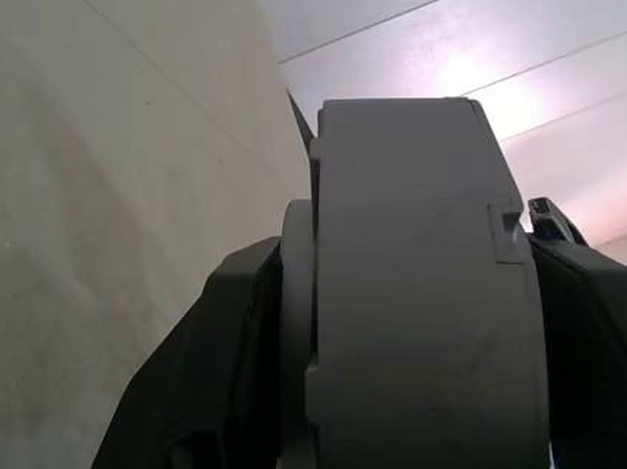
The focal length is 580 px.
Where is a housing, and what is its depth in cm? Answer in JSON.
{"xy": [414, 333], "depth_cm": 7.3}
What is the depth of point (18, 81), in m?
0.18
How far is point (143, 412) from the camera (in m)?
0.06
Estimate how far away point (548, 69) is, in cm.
102.8
